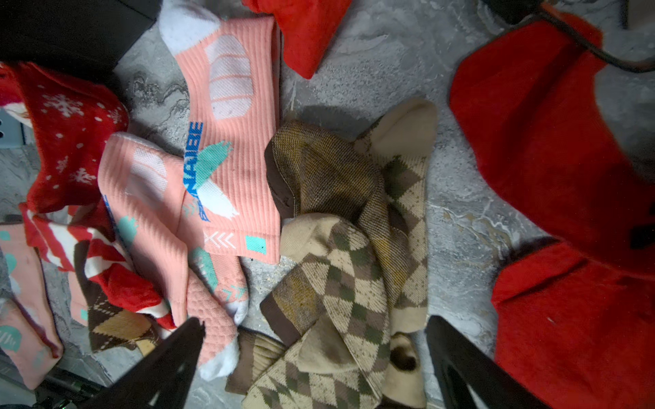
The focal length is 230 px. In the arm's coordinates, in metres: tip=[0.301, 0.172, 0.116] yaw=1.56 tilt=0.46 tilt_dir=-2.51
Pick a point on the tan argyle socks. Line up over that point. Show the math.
Tan argyle socks: pixel (353, 265)
Spot straight below the gripper: (348, 268)
Gap right in the picture ≈ 0.005 m
Gap up in the picture ≈ 0.005 m
Picture right, in the arm's axes = (cos(yaw), sin(yaw)) = (cos(1.56), sin(1.56)) = (0.011, 1.000)
Picture up, in the arm's axes = (-sin(yaw), cos(yaw)) = (-1.000, 0.011)
Move = gap right * picture right + gap up * picture up = 0.005 * (0.011, 1.000) + 0.005 * (-1.000, 0.011) = (-0.005, 0.005) m
New position = tip + move = (0.301, 0.172) + (-0.005, 0.005) = (0.296, 0.177) m
Length of the move = sqrt((-0.005)^2 + 0.005^2) = 0.007 m
Already lined up (within 0.02 m)? 0.007 < 0.02, so yes
